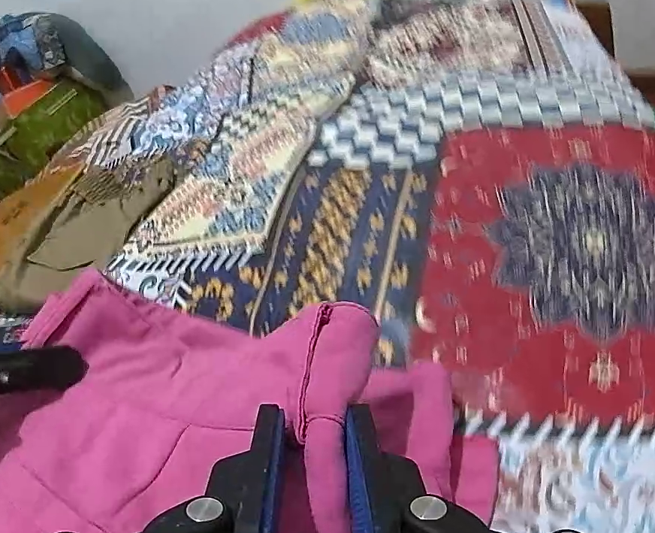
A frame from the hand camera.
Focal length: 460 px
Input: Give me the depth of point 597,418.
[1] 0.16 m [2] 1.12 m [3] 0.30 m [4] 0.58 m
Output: [1]
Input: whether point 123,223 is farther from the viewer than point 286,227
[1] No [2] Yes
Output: [2]
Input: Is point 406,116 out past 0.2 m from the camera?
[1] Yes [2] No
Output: [1]
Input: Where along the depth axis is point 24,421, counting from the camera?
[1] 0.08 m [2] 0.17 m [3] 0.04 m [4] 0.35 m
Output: [2]
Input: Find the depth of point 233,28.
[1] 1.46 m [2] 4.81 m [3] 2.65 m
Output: [1]
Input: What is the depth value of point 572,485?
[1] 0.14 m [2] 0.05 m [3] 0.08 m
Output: [1]
